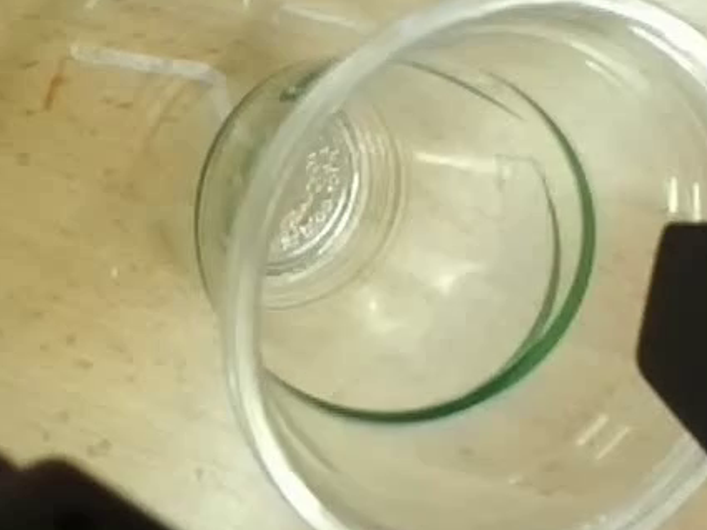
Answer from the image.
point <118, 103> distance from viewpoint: 29 centimeters.
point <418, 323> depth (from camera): 33 centimeters.
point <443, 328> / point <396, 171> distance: 4 centimeters.
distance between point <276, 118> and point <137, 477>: 10 centimeters.
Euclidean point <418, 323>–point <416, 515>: 5 centimeters.
